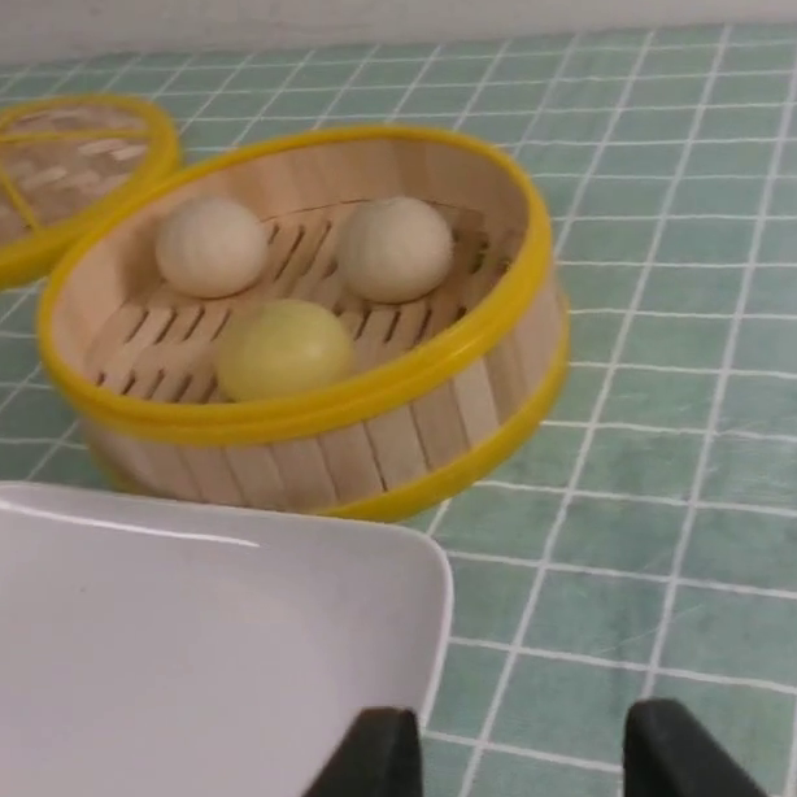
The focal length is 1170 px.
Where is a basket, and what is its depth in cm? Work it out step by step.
Position in the image: (362, 449)
Edge pixels: (54, 385), (558, 284)
Span in the image = √((558 − 54)² + (385 − 284)²) = 514 px
Actual span ≈ 20.7 cm
Depth = focal length × actual span / span in the image = 1170 × 20.7 / 514 = 47.1 cm
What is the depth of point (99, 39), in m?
0.898
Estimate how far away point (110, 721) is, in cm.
41.1
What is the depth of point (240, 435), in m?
0.431
